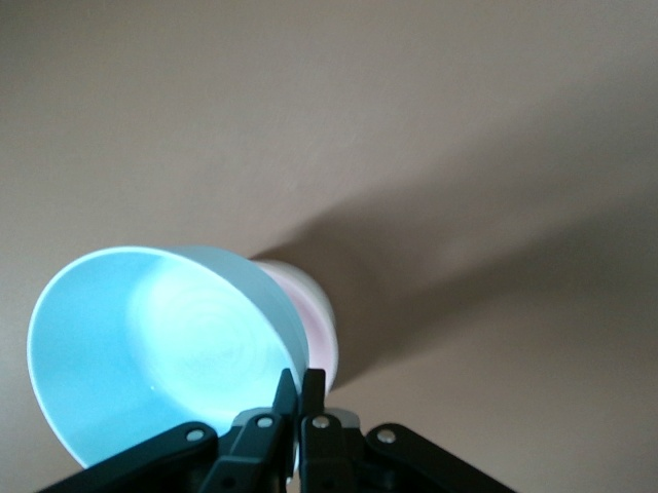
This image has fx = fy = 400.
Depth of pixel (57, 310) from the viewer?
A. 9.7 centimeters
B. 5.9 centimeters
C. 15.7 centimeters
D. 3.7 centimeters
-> C. 15.7 centimeters
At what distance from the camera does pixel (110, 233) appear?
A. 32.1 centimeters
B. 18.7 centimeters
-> A. 32.1 centimeters
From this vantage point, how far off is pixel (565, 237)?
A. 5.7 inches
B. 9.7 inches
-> B. 9.7 inches
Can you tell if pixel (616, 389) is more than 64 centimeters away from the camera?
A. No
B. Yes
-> A. No
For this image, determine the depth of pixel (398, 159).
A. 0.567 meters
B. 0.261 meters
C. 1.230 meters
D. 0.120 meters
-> B. 0.261 meters
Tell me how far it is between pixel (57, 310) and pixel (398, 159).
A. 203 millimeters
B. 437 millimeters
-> A. 203 millimeters
